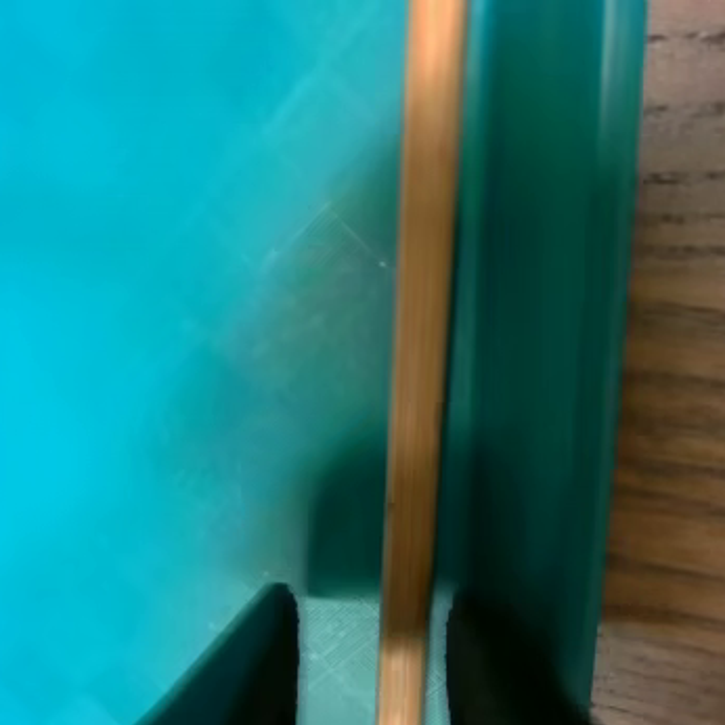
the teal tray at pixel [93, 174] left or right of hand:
left
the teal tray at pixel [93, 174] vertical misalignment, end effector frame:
0.057 m up
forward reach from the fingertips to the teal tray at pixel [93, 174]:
0.027 m
